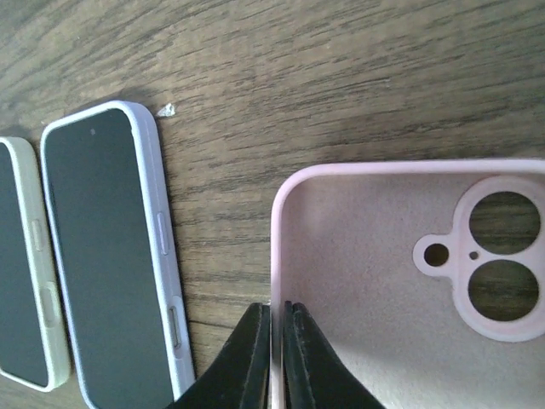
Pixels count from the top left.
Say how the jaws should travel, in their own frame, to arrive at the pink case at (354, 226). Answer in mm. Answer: right by 24, up by 23, forward by 17
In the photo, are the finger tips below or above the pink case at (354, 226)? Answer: Below.
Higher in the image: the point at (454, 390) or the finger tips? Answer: The finger tips.
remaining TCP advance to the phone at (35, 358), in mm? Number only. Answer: 65
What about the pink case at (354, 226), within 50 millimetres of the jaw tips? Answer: Yes.
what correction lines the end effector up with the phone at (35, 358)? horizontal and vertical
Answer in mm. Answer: left by 143, down by 95
